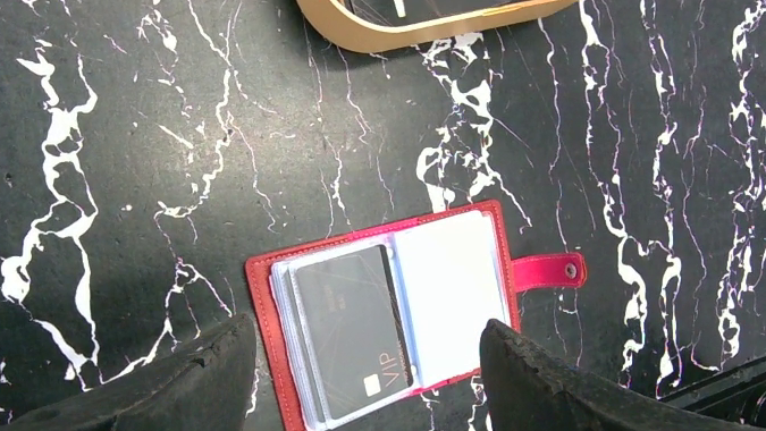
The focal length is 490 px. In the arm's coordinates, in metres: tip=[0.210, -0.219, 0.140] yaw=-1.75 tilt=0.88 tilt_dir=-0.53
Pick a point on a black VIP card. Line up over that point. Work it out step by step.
Black VIP card: pixel (344, 285)
Going straight down, the gripper lands at: (287, 291)
Gap right in the image ≈ 0.031 m
Gap up in the image ≈ 0.003 m
Image right, in the arm's axes = (cos(yaw), sin(yaw)) = (cos(-1.75), sin(-1.75)) = (-0.178, -0.984)
Image up, in the arm's axes = (-sin(yaw), cos(yaw)) = (0.984, -0.178)
Move = gap right × image right + gap up × image up = 0.031 × (-0.178, -0.984) + 0.003 × (0.984, -0.178) = (-0.003, -0.031) m
New position = tip + move = (0.210, -0.219) + (-0.003, -0.031) = (0.207, -0.250) m
Distance to move = √((-0.003)² + (-0.031)²) = 0.031 m
Lined up to begin with (within 0.02 m)? 0.031 ≥ 0.02, so no
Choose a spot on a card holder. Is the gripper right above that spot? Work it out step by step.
Card holder: pixel (430, 281)
Going straight down, the gripper lands at: (287, 291)
Gap right in the image ≈ 0.084 m
Gap up in the image ≈ 0.002 m
Image right, in the arm's axes = (cos(yaw), sin(yaw)) = (cos(-1.75), sin(-1.75)) = (-0.178, -0.984)
Image up, in the arm's axes = (-sin(yaw), cos(yaw)) = (0.984, -0.178)
Move = gap right × image right + gap up × image up = 0.084 × (-0.178, -0.984) + 0.002 × (0.984, -0.178) = (-0.013, -0.083) m
New position = tip + move = (0.210, -0.219) + (-0.013, -0.083) = (0.197, -0.302) m
Distance to move = √((-0.013)² + (-0.083)²) = 0.084 m
Lined up (within 0.02 m)? 0.084 ≥ 0.02, so no
